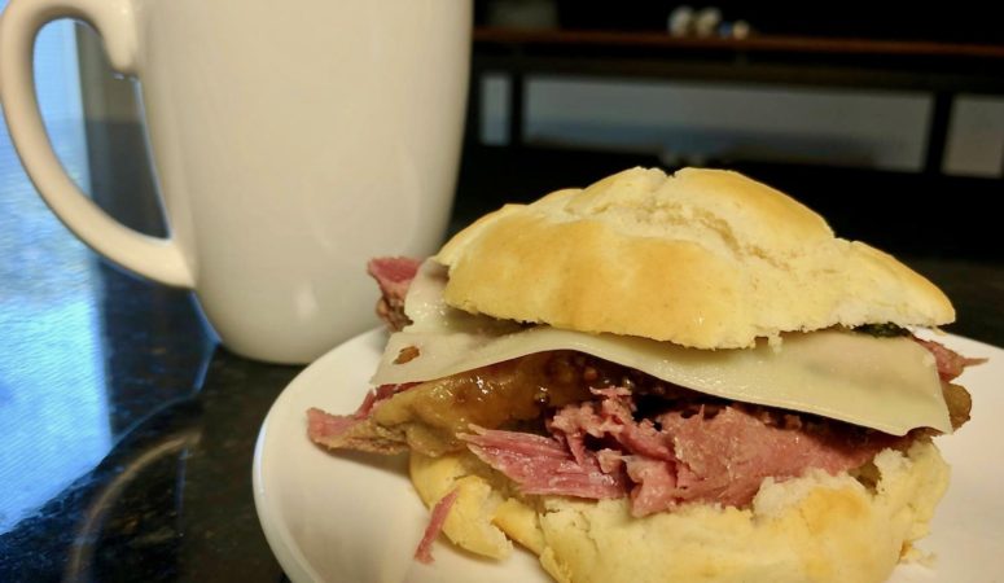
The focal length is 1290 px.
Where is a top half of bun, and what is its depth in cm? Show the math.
Pixel: (682, 262)
Edges: (441, 250), (942, 293)
Span in pixels = √((942 - 441)² + (293 - 250)²) = 503 px
Physical span ≈ 10.3 cm
Depth = focal length · physical span / span in pixels = 1290 · 10.3 / 503 = 26.4 cm
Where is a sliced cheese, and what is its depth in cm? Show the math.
Pixel: (727, 375)
Edges: (393, 336), (941, 390)
Span in pixels = √((941 - 393)² + (390 - 336)²) = 551 px
Physical span ≈ 11.1 cm
Depth = focal length · physical span / span in pixels = 1290 · 11.1 / 551 = 26.0 cm
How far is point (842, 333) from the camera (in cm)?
26.7
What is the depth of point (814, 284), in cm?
26.2
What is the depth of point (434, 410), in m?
0.268
